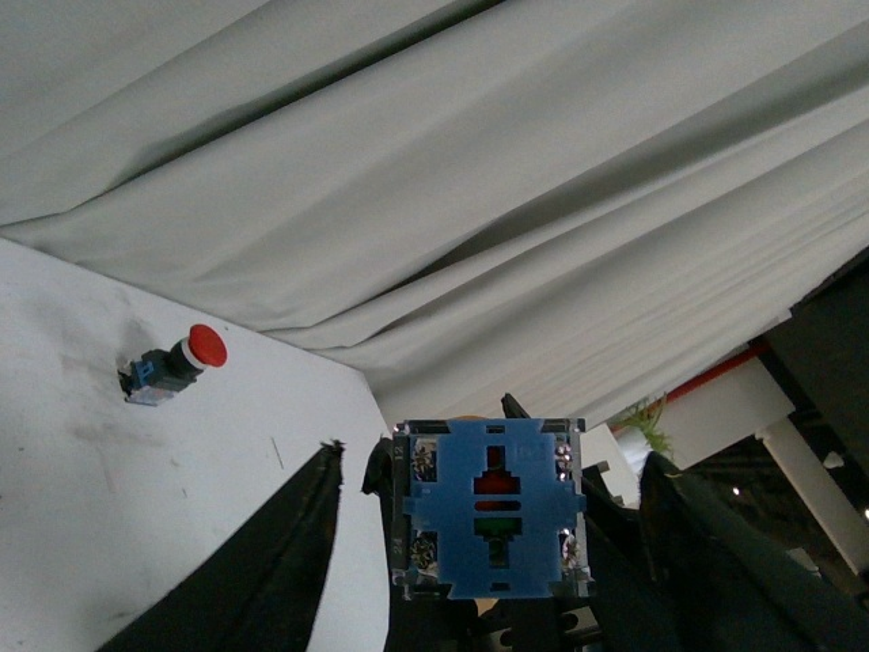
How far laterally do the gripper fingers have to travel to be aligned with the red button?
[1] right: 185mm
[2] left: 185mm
2
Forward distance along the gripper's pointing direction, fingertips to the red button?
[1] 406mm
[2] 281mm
2
